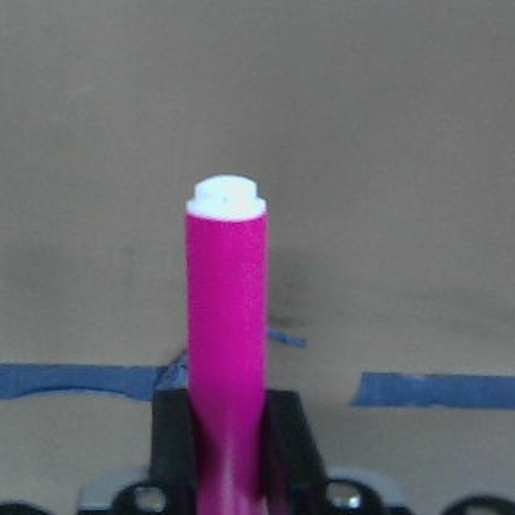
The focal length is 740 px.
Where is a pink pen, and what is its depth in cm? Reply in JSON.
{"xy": [226, 215], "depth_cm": 13.8}
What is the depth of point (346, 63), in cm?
21.3
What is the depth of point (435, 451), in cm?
23.2
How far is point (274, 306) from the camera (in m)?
0.22
